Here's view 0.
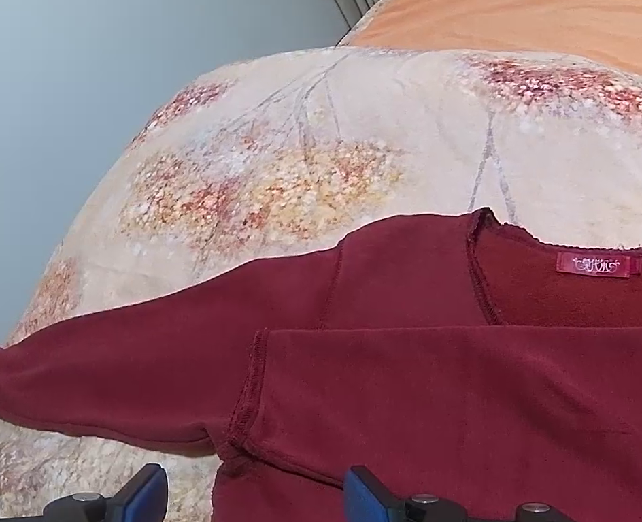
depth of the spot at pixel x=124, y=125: 150 centimeters.
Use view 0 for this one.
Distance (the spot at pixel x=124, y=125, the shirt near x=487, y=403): 151 centimeters.
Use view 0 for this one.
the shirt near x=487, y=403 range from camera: 27 centimeters.
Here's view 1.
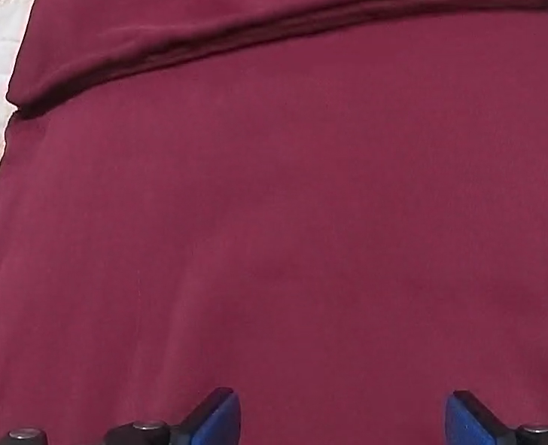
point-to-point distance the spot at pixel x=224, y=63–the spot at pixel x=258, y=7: 4 centimeters.
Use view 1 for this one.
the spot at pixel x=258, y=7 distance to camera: 33 centimeters.
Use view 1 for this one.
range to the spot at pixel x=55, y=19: 43 centimeters.
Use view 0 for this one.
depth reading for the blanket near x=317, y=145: 47 centimeters.
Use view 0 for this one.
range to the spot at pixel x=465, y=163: 40 centimeters.
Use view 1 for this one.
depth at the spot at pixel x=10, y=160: 41 centimeters.
